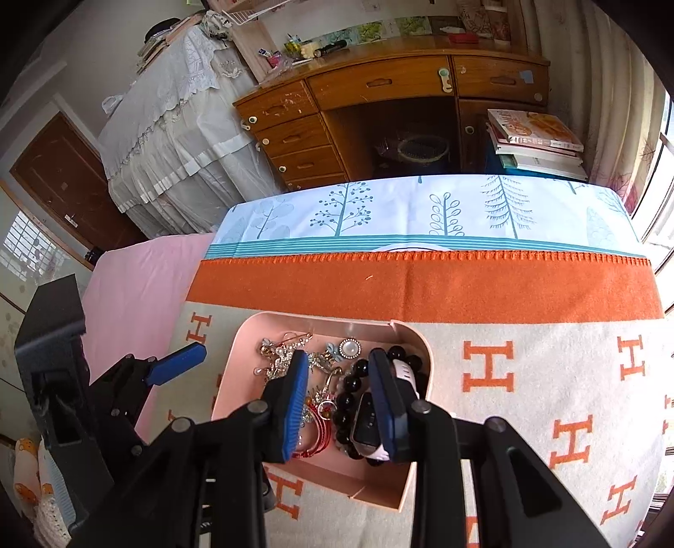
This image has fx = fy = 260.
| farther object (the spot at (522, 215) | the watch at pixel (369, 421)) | spot at (522, 215) |
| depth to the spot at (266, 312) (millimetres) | 229 |
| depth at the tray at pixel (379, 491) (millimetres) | 150 |
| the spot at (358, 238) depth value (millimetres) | 296 |
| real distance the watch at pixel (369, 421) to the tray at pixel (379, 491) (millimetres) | 61 |
